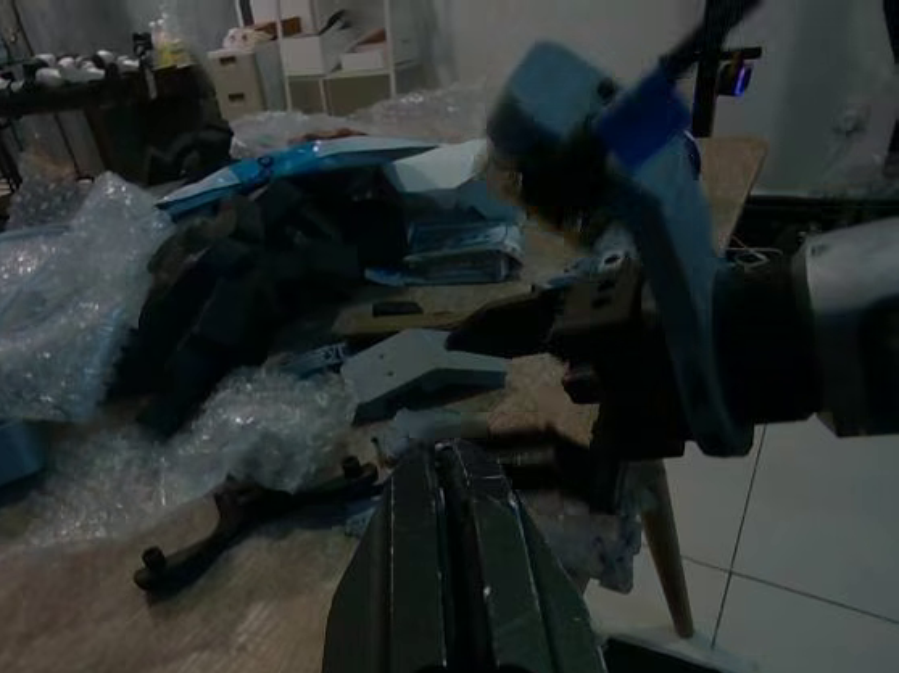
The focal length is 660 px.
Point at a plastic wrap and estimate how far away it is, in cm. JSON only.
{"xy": [271, 430], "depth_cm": 25.4}
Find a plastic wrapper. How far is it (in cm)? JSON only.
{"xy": [81, 280], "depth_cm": 32.9}
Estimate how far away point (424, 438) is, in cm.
28.9
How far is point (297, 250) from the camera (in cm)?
39.4
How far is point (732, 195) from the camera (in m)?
0.534
